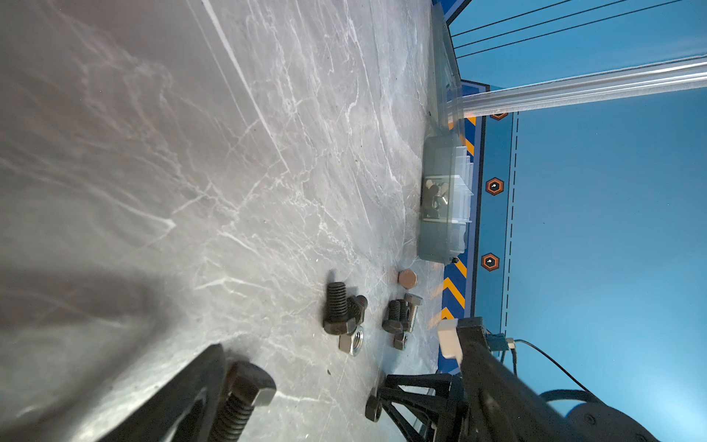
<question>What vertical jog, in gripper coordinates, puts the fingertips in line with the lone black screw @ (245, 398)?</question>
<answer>down: 3.2 cm</answer>
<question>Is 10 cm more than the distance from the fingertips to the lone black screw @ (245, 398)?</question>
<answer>yes</answer>
